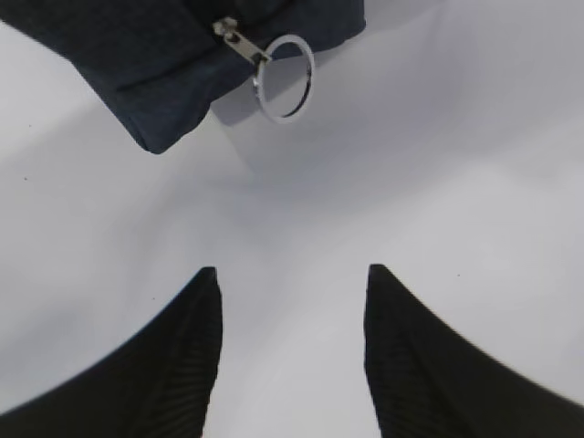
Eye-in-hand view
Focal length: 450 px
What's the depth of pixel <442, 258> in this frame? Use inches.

Its depth is about 10.0 inches.

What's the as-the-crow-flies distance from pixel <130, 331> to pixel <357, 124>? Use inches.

My estimate is 7.3 inches.

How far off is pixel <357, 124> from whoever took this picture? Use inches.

Roughly 10.2 inches.

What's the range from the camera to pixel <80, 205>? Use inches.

Roughly 11.0 inches from the viewpoint.

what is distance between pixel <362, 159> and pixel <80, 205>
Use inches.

They're about 6.9 inches apart.

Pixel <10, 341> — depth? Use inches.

About 11.4 inches from the camera.

